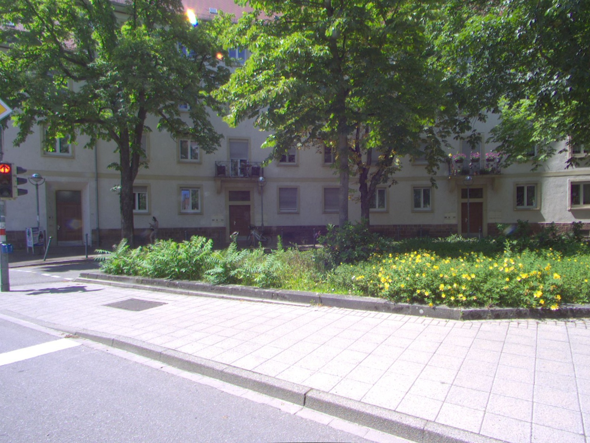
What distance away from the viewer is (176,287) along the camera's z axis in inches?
316

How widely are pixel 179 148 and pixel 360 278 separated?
19.3 metres

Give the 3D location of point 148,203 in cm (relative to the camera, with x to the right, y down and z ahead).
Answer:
(-876, -100, 2216)

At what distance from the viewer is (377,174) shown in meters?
20.1

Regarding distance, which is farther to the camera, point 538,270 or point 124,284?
point 124,284

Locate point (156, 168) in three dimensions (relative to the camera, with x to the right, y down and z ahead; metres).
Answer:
(-8.32, -3.08, 22.23)

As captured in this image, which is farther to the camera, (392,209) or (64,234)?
(392,209)

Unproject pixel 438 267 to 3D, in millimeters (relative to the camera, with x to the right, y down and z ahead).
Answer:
(2127, 649, 5266)

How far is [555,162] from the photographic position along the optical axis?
21711 millimetres

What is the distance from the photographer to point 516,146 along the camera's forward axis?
1957 cm

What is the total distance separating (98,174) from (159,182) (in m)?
3.20

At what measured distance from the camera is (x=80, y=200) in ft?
70.2

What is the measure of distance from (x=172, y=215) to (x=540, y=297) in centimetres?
2093

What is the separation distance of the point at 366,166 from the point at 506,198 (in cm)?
983

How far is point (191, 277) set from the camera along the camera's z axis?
8527 mm

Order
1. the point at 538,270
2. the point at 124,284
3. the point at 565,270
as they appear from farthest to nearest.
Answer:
the point at 124,284, the point at 565,270, the point at 538,270

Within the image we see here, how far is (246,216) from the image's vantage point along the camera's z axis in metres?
23.9

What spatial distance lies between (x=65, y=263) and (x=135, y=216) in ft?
21.5

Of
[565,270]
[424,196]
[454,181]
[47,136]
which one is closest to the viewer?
[565,270]

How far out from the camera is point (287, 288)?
22.5 feet

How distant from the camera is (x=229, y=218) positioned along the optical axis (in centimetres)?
2354

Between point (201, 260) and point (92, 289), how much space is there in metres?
2.68
